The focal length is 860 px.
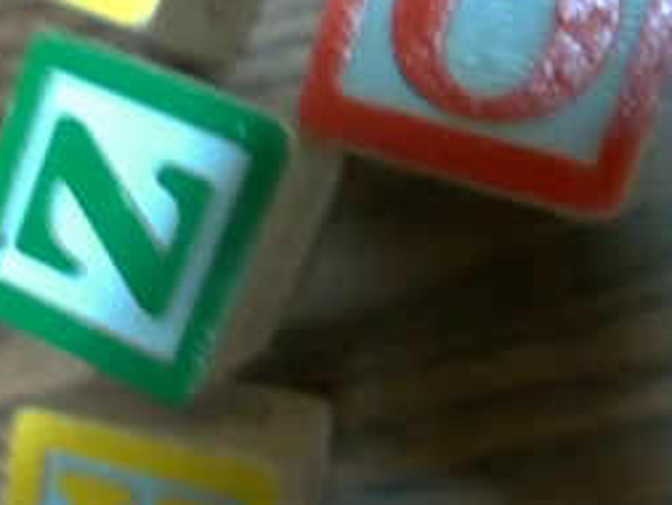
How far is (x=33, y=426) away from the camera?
87 millimetres

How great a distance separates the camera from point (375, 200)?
11.1cm

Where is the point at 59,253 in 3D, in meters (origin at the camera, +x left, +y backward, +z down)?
(0.028, -0.086, 0.000)

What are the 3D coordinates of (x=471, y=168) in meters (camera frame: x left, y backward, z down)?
(-0.011, -0.079, -0.007)

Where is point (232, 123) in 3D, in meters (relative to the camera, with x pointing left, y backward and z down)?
(0.010, -0.082, -0.012)

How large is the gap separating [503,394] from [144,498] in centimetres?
4.7

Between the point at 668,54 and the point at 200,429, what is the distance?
5.5 cm

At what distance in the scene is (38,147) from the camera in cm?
8.5

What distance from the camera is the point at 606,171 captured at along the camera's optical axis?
77 mm

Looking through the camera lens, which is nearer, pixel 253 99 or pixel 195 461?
pixel 195 461

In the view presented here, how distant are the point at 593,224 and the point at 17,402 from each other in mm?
82

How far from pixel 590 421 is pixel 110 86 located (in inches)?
2.69

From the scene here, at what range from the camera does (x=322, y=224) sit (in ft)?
0.367

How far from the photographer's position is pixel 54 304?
0.282 feet

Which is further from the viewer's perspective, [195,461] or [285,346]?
[285,346]

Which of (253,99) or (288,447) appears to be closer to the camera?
(288,447)

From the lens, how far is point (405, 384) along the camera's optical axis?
111 millimetres

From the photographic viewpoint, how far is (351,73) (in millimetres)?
80

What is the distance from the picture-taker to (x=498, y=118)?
0.078m

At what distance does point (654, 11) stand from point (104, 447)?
6.4cm

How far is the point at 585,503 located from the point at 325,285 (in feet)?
0.135
